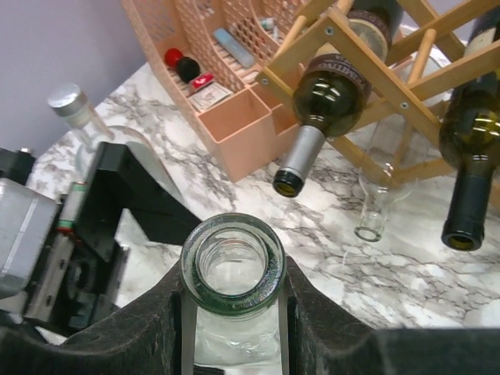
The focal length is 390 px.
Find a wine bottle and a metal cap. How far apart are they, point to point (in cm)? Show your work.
Wine bottle: pixel (491, 114), depth ~ 32.2 cm
Metal cap: pixel (68, 99), depth ~ 35.0 cm
Gap in the image plane ~ 37.1 cm
Depth gap = 35.0 - 32.2 = 2.8 cm
Total distance = sqrt(gap in the image plane**2 + depth gap**2) = sqrt(37.1**2 + 2.8**2) = 37.2 cm
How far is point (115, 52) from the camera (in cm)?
73.2
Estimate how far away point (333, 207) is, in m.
0.510
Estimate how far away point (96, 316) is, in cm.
23.0
